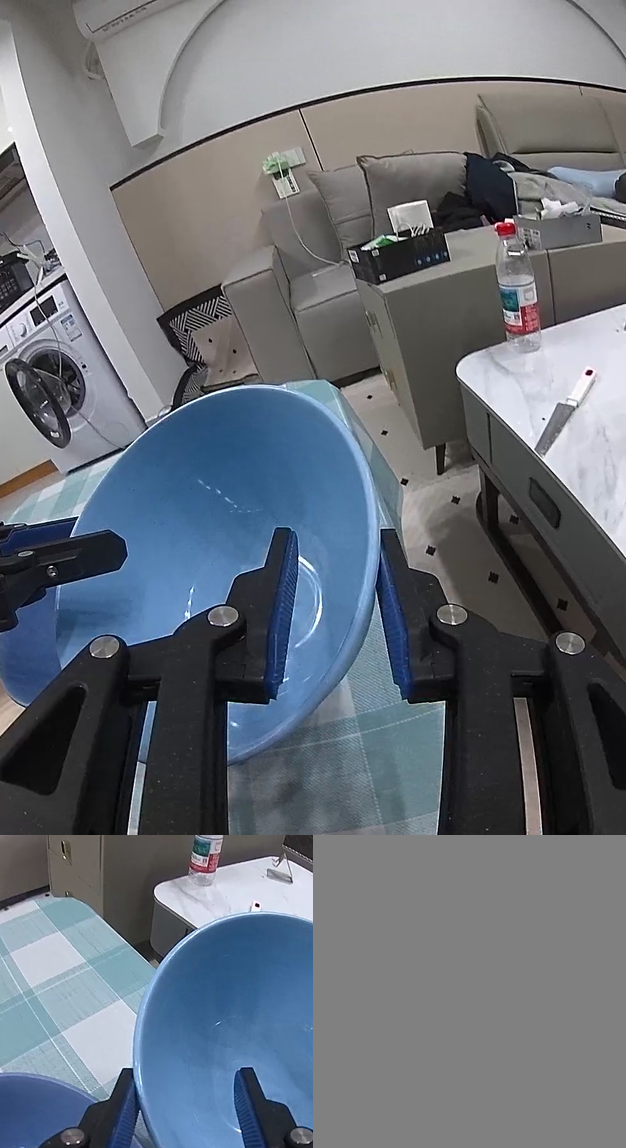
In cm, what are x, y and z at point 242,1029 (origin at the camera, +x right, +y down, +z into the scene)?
(5.3, 2.4, 18.9)

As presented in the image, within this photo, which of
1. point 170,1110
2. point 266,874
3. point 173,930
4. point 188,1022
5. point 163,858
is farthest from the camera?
point 266,874

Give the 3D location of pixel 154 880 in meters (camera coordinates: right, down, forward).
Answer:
(-0.008, -0.288, 0.782)

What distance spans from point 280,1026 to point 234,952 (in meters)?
0.062

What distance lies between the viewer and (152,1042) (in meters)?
0.137

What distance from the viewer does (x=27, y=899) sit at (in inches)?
49.14

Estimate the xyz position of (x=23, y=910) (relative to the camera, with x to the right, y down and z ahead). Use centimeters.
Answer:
(-20.9, -12.5, 44.8)

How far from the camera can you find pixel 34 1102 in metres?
0.185

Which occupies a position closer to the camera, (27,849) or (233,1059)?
(233,1059)

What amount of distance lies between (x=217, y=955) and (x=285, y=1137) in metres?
0.107

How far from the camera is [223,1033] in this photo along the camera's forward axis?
18.4 cm

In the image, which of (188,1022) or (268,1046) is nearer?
(188,1022)

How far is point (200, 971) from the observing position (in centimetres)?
16.2

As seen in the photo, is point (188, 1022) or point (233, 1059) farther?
point (233, 1059)

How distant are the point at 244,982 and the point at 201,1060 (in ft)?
0.171

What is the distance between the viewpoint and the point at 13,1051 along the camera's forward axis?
0.289 metres

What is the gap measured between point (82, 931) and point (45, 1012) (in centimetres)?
14.3

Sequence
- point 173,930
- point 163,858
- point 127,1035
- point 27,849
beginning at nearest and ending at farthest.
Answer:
point 127,1035, point 173,930, point 163,858, point 27,849

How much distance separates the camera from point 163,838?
703mm

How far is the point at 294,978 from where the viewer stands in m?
0.180

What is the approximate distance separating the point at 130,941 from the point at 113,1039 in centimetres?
61.4

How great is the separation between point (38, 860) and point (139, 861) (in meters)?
0.647

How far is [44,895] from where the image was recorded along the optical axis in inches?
50.13
